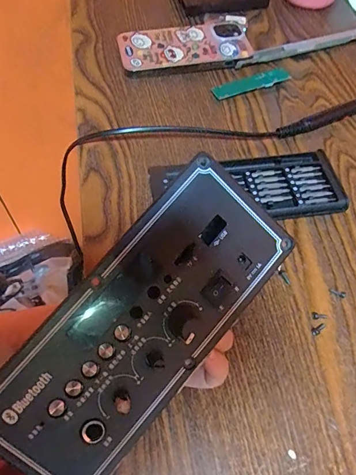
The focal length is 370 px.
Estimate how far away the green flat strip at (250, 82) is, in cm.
38.8
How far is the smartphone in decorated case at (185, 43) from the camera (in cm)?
41.6
